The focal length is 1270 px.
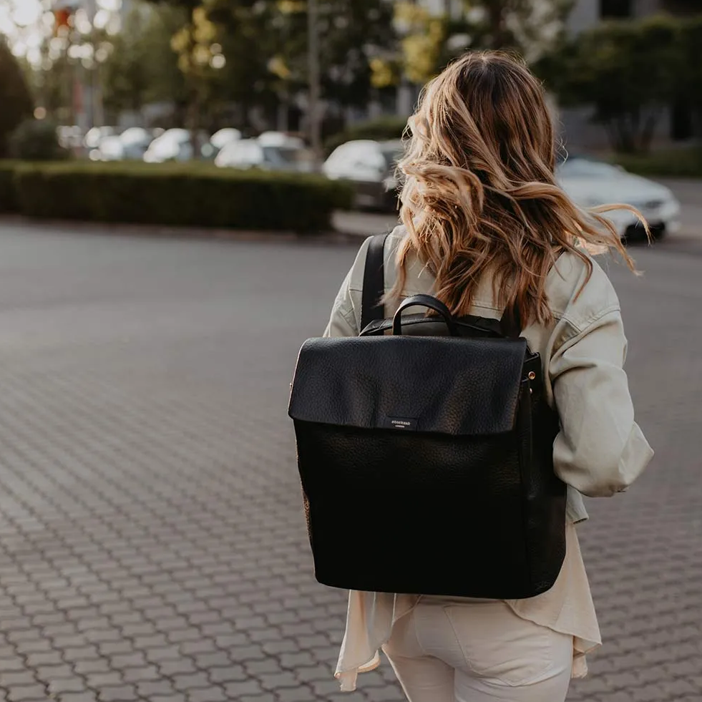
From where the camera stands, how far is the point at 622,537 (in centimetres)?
568

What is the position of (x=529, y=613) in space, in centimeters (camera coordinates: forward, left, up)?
(212, -30, -44)

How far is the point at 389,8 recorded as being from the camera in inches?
1924

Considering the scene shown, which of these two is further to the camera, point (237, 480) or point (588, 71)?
point (588, 71)

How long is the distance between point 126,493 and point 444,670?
166 inches

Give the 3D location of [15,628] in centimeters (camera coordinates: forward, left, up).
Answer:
(458, 120, -99)

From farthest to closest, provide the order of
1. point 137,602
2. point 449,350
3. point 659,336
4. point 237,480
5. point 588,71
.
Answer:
point 588,71 > point 659,336 > point 237,480 > point 137,602 > point 449,350

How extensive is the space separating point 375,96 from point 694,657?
169ft

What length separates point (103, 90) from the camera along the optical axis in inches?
2892

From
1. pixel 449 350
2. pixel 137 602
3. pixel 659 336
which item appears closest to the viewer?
pixel 449 350

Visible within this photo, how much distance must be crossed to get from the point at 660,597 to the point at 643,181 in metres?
16.2

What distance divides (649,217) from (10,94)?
1731 centimetres

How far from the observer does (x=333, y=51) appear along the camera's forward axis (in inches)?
1940

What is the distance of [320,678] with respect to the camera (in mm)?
4144

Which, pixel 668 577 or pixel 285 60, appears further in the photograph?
pixel 285 60

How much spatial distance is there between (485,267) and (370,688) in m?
2.38

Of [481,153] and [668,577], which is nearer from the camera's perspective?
[481,153]

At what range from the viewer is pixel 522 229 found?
6.69 feet

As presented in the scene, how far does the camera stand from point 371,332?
2.12m

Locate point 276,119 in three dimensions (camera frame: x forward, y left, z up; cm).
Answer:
(6846, 400, 1246)

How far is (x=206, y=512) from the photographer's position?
603 cm

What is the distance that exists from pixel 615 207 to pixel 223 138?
46.1 metres

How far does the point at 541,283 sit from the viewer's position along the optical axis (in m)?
2.04
